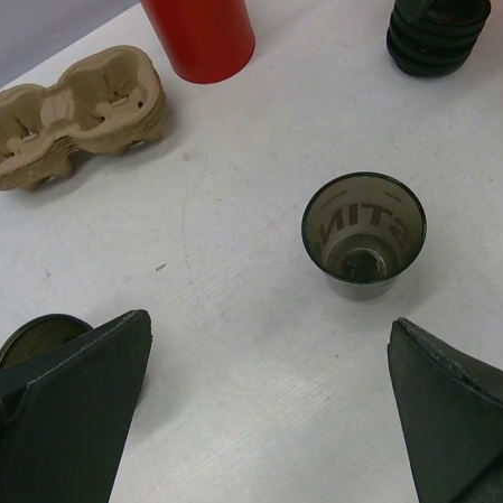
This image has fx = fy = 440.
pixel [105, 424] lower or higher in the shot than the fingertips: lower
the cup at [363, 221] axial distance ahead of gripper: 19 centimetres
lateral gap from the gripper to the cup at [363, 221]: 7 centimetres right
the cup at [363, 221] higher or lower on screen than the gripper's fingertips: higher
